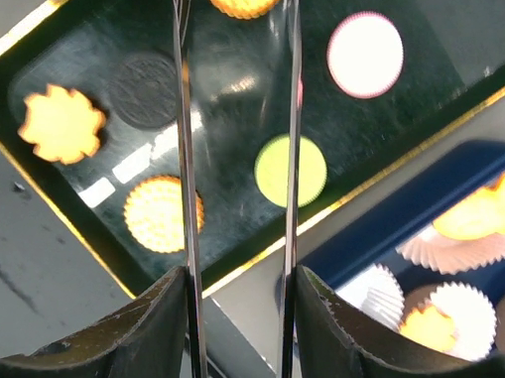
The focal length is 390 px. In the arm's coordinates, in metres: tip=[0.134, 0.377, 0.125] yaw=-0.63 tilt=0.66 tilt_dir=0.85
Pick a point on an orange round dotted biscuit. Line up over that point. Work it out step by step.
Orange round dotted biscuit: pixel (243, 0)
Where the gripper would land: (231, 217)
Error right in the picture ≈ 0.006 m
Error up in the picture ≈ 0.126 m
Picture right, in the arm's axes = (cos(yaw), sin(yaw)) = (cos(-0.63), sin(-0.63)) = (0.808, -0.589)
Picture up, in the arm's axes = (-sin(yaw), cos(yaw)) = (0.589, 0.808)
Move = error right × picture right + error up × picture up = 0.006 × (0.808, -0.589) + 0.126 × (0.589, 0.808) = (0.079, 0.098) m
New position = tip + move = (0.134, 0.377) + (0.079, 0.098) = (0.213, 0.475) m
Distance to move = √(0.079² + 0.098²) = 0.126 m
Lined up already (within 0.02 m)? 0.126 ≥ 0.02, so no
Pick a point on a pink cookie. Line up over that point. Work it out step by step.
Pink cookie: pixel (366, 45)
Where the gripper would land: (231, 217)
Error right in the picture ≈ 0.079 m
Error up in the picture ≈ 0.106 m
Picture right, in the arm's axes = (cos(yaw), sin(yaw)) = (cos(-0.63), sin(-0.63)) = (0.808, -0.589)
Picture up, in the arm's axes = (-sin(yaw), cos(yaw)) = (0.589, 0.808)
Move = error right × picture right + error up × picture up = 0.079 × (0.808, -0.589) + 0.106 × (0.589, 0.808) = (0.126, 0.039) m
New position = tip + move = (0.134, 0.377) + (0.126, 0.039) = (0.260, 0.416) m
Distance to move = √(0.126² + 0.039²) = 0.132 m
Lined up already (within 0.02 m)? 0.132 ≥ 0.02, so no
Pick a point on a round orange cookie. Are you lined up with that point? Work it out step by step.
Round orange cookie: pixel (153, 211)
Where the gripper would land: (231, 217)
Error right in the picture ≈ -0.049 m
Error up in the picture ≈ 0.006 m
Picture right, in the arm's axes = (cos(yaw), sin(yaw)) = (cos(-0.63), sin(-0.63)) = (0.808, -0.589)
Picture up, in the arm's axes = (-sin(yaw), cos(yaw)) = (0.589, 0.808)
Move = error right × picture right + error up × picture up = -0.049 × (0.808, -0.589) + 0.006 × (0.589, 0.808) = (-0.036, 0.034) m
New position = tip + move = (0.134, 0.377) + (-0.036, 0.034) = (0.098, 0.411) m
Distance to move = √((-0.036)² + 0.034²) = 0.050 m
Lined up (within 0.02 m)? 0.050 ≥ 0.02, so no
